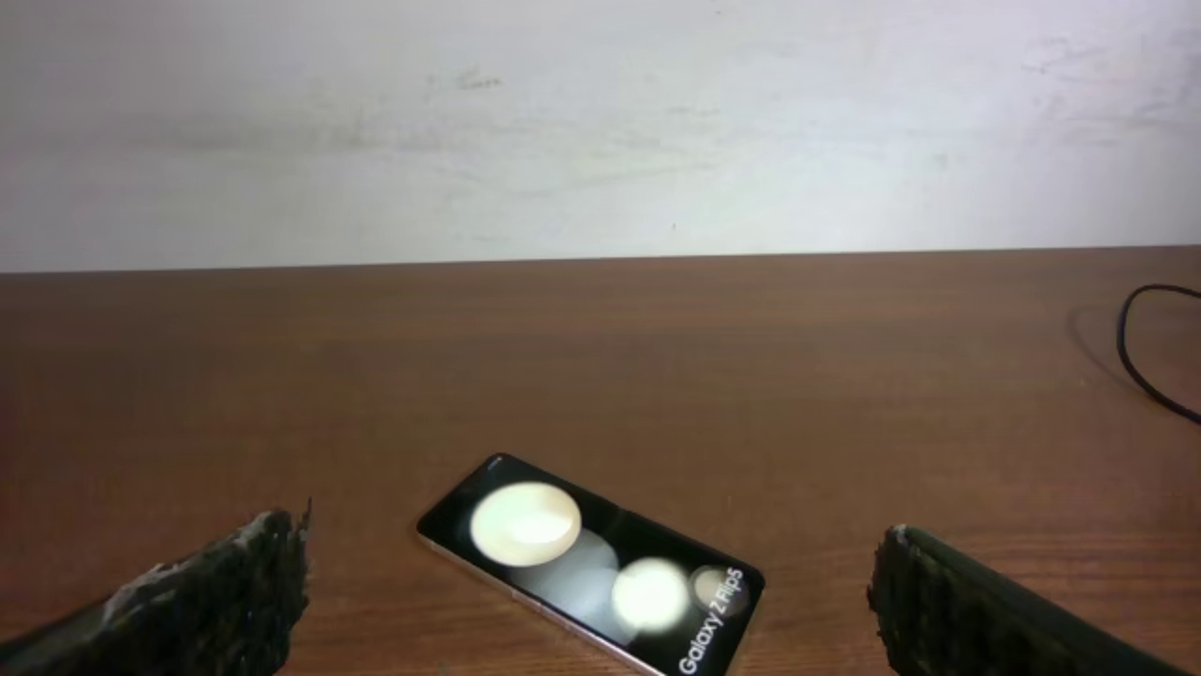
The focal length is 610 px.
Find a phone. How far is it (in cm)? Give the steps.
Position in the image: (640, 590)
Edge pixels: (441, 500), (741, 639)
Size in the image = sqrt((741 - 441)^2 + (639 - 500)^2) = 331 px
Actual size: about 16.9 cm
Depth = focal length * actual size / size in the image = 610 * 16.9 / 331 = 31.1 cm
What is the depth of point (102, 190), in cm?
54.8
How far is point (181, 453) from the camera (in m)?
0.368
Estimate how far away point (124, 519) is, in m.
0.323
